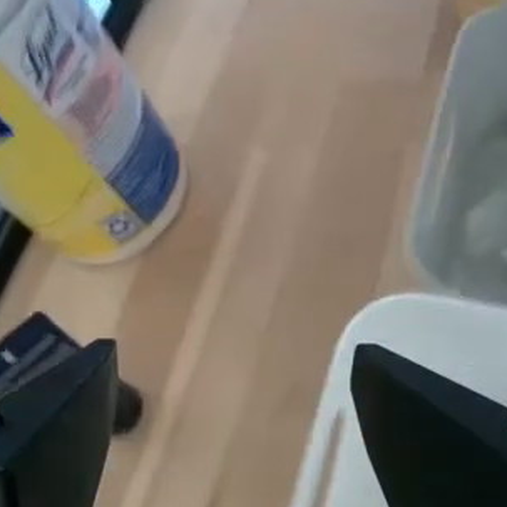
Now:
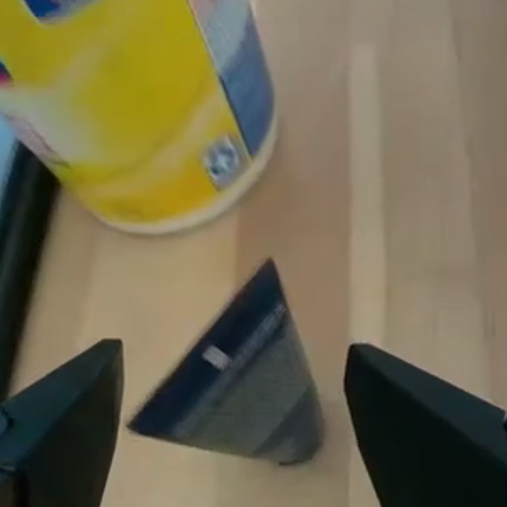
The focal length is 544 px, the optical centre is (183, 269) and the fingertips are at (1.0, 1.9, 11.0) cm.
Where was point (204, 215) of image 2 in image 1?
[114, 256]
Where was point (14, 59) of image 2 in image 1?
out of view
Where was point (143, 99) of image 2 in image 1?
[46, 190]
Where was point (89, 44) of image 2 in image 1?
[3, 163]
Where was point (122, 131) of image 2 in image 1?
[38, 205]
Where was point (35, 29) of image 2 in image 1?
out of view
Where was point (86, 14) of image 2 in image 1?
out of view
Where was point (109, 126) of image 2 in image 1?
[29, 202]
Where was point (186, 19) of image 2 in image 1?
[69, 152]
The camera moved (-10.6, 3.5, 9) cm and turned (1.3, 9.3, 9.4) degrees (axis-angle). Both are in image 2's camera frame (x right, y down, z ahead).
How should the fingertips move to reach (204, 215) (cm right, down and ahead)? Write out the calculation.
In image 1: (114, 256)
Lens distortion: small
Without the rotation = (114, 256) rotated by (-1.3, -9.3, -9.4) degrees = (22, 287)
Parallax in x = 22 − 204 = -182 px
Pixels from centre = 22 − 183 = -161 px
Depth = (focal length × move right − pixels from centre × move ahead) ÷ parallax = (544 × (-10.6) − (-161) × 9) ÷ (-182) = (-5766.4 − (-1449)) ÷ (-182) = -4317.4 ÷ (-182) = 23.7 cm
Right of the camera = (x − centre x) × depth ÷ focal length = (204 − 183) × 23.7 ÷ 544 = 0.9 cm
Down from the camera = (y − centre y) × depth ÷ focal length = (215 − 269) × 23.7 ÷ 544 = -2.4 cm
Offset = (right, down, depth) − fingertips = (0.9, -2.4, 23.7) − (1.0, 1.9, 11.0) = (-0.1, -4.3, 12.7) cm
Would closing now pinch that exact spot? no
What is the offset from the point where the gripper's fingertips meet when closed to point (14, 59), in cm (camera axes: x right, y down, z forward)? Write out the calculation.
In image 1: out of view, so can't triangulate
Estimated depth ≈ 15.2 cm
Right of the camera = (x − centre x) × depth ÷ focal length = (14 − 183) × 15.2 ÷ 544 = -4.7 cm
Down from the camera = (y − centre y) × depth ÷ focal length = (59 − 269) × 15.2 ÷ 544 = -5.9 cm
Offset = (right, down, depth) − fingertips = (-4.7, -5.9, 15.2) − (1.0, 1.9, 11.0) = (-5.7, -7.8, 4.2) cm
Would closing now pinch that exact spot? no
